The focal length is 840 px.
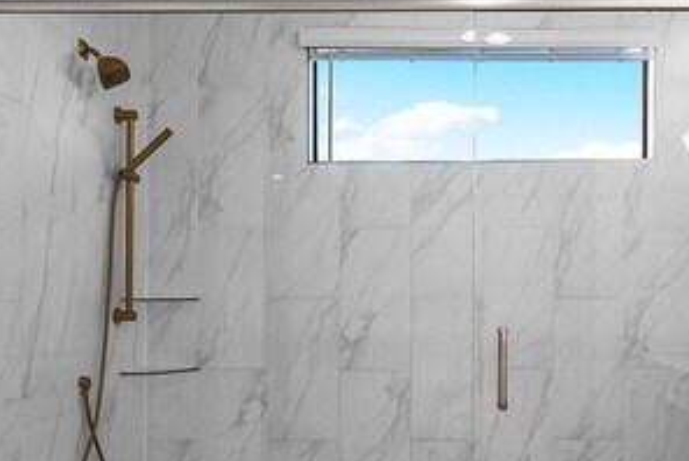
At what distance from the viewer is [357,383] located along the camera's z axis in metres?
2.37

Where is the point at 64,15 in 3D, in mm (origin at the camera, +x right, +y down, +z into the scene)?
(-737, -565, 2489)

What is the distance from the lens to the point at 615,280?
2196 millimetres

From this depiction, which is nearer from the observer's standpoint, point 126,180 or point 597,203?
point 597,203

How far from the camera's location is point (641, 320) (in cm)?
216

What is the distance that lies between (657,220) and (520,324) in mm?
463

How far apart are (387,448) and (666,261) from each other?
3.02 feet

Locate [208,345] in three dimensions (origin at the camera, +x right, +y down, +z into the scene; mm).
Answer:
(-384, 336, 2471)

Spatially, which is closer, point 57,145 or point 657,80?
point 657,80

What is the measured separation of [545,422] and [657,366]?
13.5 inches

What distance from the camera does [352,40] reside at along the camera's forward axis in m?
2.48

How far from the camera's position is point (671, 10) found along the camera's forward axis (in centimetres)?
216

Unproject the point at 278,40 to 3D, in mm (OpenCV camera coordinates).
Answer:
(-172, -518, 2475)

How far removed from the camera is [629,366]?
7.16 feet

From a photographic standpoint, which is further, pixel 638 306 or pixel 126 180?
pixel 126 180

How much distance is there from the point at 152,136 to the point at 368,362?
0.95 meters

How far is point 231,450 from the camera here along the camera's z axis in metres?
2.45

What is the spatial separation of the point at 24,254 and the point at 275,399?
31.4 inches

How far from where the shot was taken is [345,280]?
2418mm

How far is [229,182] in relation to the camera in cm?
250

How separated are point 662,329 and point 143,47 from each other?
166 centimetres
